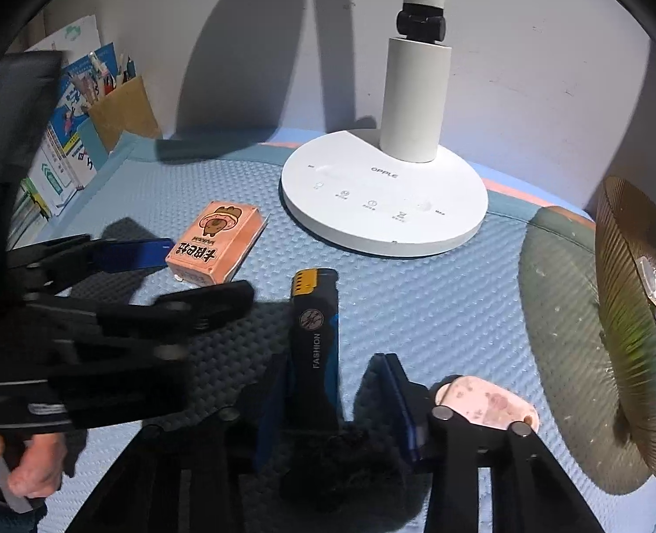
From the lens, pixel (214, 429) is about 6.5 cm away.
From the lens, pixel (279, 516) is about 7.5 cm away.
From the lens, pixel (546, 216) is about 17.6 cm away.
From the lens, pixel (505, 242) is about 16.2 cm away.
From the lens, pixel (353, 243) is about 15.2 cm away.
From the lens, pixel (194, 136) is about 29.8 cm away.
